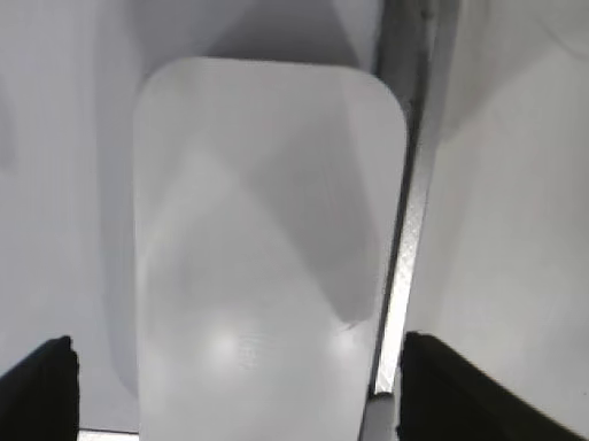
(1) What's the approach-axis offset to the white rounded oblong plastic eraser at column 268, row 163 from the fingertips (metres)?
Solution: Around 0.025m.
(2) sideways offset the white rounded oblong plastic eraser at column 268, row 163 vs gripper
Measure in metres.
Solution: Right 0.008m.
